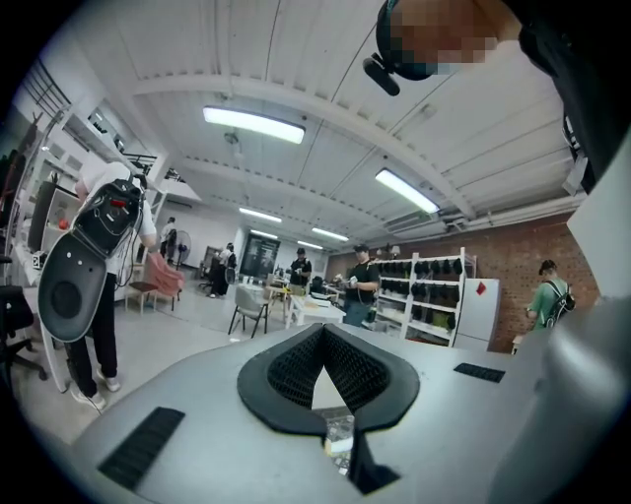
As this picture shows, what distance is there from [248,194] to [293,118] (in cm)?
251.4

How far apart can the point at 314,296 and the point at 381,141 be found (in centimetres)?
198.4

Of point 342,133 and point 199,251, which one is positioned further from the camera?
point 199,251

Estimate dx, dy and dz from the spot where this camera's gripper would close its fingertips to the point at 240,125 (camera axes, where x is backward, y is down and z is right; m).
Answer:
(-1.042, -1.342, -0.797)

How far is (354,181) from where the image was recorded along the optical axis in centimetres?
234.6

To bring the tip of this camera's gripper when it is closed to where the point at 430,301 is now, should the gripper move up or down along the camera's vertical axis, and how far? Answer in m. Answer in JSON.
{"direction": "down", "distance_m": 0.854}

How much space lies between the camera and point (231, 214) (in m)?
4.33

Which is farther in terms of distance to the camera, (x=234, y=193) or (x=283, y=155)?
(x=234, y=193)

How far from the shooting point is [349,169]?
6.895 ft

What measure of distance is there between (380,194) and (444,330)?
2.51 metres

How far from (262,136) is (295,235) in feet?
10.93

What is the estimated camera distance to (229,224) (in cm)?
430.6

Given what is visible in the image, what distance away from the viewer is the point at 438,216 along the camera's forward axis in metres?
2.35

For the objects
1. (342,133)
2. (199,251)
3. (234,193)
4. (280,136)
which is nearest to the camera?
(280,136)

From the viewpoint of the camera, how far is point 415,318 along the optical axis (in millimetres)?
2220

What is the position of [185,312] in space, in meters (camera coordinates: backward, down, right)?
(-1.813, 0.996, -2.096)

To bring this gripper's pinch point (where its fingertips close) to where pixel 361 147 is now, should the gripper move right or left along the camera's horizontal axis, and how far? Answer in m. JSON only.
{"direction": "right", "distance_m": 0.558}

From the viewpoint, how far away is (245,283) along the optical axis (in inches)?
97.47

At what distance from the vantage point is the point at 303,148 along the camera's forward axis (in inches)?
72.41

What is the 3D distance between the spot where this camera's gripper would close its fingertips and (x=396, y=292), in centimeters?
325.1

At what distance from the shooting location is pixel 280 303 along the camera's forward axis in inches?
164.62

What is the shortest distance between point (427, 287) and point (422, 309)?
15.59 inches

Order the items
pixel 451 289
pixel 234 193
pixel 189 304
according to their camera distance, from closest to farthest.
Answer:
pixel 451 289 < pixel 189 304 < pixel 234 193

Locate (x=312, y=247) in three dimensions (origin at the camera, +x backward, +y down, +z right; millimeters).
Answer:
(-5194, -105, -175)

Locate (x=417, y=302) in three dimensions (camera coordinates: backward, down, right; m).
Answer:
(-2.248, 0.923, 1.770)

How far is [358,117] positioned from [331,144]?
0.56 metres

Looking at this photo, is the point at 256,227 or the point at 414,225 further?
the point at 256,227
